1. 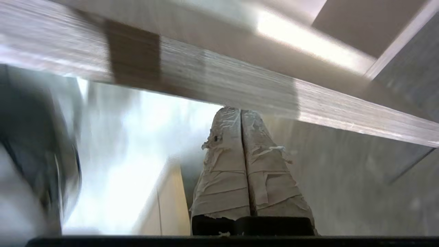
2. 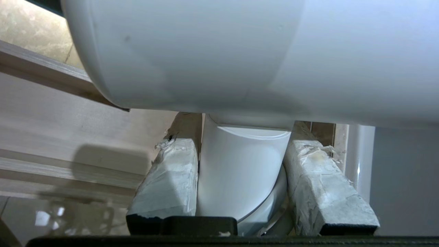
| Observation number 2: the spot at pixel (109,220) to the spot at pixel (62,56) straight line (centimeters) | 55.7 |
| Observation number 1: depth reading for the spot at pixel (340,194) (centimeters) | 37.5 |
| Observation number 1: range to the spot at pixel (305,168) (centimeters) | 44.7 |
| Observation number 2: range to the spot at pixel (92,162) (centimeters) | 50.8 |
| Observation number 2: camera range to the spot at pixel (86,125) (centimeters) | 50.8 |
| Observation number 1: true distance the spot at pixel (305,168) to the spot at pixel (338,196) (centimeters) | 8.3 |
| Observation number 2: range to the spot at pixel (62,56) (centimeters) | 70.8 |
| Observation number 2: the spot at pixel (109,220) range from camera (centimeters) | 73.5 |
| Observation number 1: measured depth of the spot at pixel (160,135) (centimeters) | 71.3 |
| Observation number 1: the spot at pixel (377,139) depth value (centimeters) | 33.1 |
